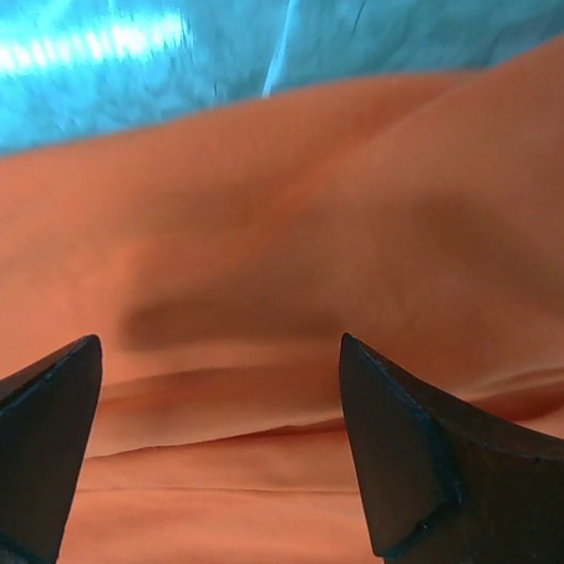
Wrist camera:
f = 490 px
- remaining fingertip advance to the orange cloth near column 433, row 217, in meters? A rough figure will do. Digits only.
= 0.02
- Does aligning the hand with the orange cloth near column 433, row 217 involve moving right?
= Yes
